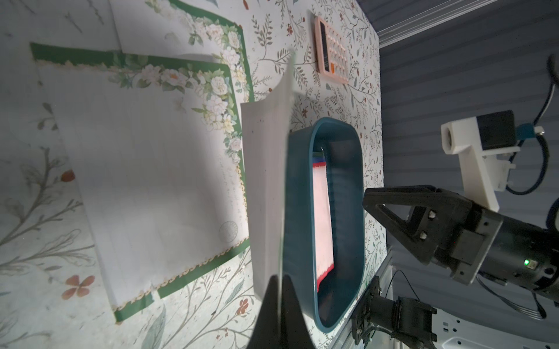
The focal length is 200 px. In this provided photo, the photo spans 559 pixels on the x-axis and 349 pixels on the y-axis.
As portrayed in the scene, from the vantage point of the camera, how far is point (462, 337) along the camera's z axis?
0.38 m

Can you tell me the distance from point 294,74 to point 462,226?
0.862 ft

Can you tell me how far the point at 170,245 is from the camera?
159 mm

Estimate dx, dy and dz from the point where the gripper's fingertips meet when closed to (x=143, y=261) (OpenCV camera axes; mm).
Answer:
(-101, 10, 50)

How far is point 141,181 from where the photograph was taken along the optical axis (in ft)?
0.48

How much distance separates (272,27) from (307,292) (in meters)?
0.30

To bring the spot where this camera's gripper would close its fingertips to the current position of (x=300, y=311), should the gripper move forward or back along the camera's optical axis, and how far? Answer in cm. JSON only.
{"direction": "back", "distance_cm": 2.4}

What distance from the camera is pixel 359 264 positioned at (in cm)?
32.1

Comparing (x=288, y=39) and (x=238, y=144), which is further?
(x=288, y=39)

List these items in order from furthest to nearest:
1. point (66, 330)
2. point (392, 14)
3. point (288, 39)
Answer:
point (392, 14)
point (288, 39)
point (66, 330)

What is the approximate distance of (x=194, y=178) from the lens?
17.4 centimetres

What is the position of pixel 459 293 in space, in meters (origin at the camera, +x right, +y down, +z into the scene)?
(0.587, 0.365, 0.637)

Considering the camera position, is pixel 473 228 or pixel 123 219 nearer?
pixel 123 219

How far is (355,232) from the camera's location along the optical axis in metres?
0.33

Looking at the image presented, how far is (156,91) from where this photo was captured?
0.15 m

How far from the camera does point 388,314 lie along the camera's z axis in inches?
18.42

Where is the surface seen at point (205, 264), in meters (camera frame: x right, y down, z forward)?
(-0.068, 0.078, 0.181)

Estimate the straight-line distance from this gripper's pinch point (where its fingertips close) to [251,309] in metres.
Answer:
0.16

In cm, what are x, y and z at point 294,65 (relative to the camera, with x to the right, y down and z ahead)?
(2.2, -15.2, 29.3)

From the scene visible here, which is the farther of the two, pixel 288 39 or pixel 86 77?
pixel 288 39

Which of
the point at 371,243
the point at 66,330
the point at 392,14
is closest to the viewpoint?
the point at 66,330

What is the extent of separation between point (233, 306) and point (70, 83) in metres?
0.22

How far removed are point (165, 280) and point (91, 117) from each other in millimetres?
121

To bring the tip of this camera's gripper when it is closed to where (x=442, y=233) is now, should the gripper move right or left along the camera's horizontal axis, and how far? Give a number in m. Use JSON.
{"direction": "right", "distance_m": 0.154}

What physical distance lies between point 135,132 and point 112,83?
3.2cm

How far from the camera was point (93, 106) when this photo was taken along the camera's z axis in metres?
0.13

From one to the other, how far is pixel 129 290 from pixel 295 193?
158 mm
